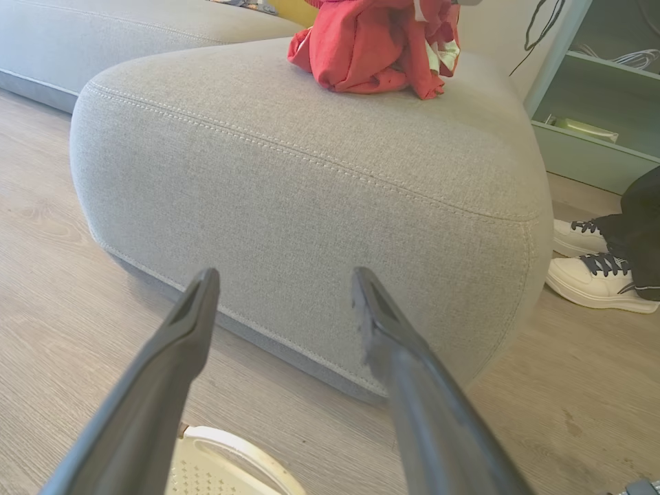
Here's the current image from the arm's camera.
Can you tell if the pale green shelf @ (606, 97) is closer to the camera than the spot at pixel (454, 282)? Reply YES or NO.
NO.
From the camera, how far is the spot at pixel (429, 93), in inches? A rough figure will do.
16 in.
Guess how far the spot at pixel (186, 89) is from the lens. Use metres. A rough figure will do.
0.34 m.
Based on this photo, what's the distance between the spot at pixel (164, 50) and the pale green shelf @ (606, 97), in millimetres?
1542 mm.
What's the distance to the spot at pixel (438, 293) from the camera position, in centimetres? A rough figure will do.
29 cm.
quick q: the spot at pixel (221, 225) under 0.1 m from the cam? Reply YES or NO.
NO.
